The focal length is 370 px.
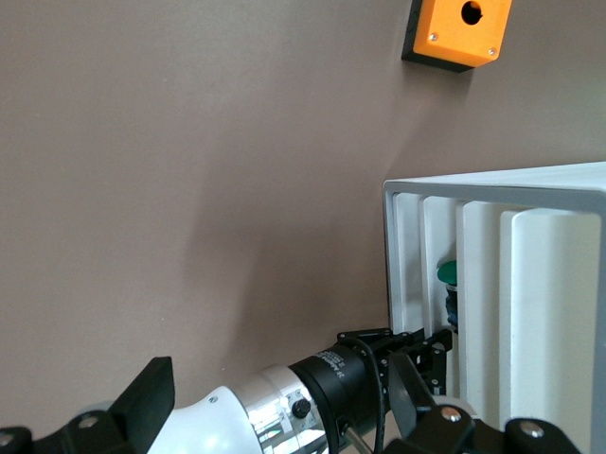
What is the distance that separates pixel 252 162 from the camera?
406 mm

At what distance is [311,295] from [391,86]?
0.855 ft

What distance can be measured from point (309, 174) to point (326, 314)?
0.569ft

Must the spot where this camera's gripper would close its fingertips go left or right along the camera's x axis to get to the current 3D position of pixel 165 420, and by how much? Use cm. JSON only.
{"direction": "left", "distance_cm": 4.3}

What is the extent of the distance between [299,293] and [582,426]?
0.291 m

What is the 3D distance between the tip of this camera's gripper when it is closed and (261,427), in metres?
0.084

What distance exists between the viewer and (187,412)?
0.222 metres

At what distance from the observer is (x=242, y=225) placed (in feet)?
1.371

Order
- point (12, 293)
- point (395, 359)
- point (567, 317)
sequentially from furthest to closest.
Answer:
point (12, 293)
point (567, 317)
point (395, 359)

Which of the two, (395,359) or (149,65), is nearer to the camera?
(395,359)

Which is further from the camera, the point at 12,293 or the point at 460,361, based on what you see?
the point at 12,293

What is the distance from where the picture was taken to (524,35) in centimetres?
42.4

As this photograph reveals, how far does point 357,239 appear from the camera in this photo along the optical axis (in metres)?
0.442

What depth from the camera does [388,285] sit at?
0.459 meters

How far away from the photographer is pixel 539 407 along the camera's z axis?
239mm

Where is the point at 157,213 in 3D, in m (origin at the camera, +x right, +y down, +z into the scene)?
(-0.162, -0.017, 0.402)

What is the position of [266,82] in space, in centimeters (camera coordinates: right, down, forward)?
(-4.2, -15.7, 39.2)

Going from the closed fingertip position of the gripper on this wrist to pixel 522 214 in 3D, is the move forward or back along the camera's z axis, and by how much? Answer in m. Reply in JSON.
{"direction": "forward", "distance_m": 0.049}

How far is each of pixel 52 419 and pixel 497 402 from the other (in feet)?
1.576

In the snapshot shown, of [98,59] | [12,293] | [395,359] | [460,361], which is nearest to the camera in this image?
[395,359]

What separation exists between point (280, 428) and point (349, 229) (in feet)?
0.839

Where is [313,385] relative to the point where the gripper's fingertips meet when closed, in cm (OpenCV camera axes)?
(1.7, 4.7, 8.5)

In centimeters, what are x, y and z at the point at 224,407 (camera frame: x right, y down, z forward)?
(-5.0, 11.0, 22.5)

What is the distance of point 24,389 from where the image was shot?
41.7 centimetres

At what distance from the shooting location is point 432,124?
428 millimetres

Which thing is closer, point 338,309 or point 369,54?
point 369,54

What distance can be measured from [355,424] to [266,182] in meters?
0.259
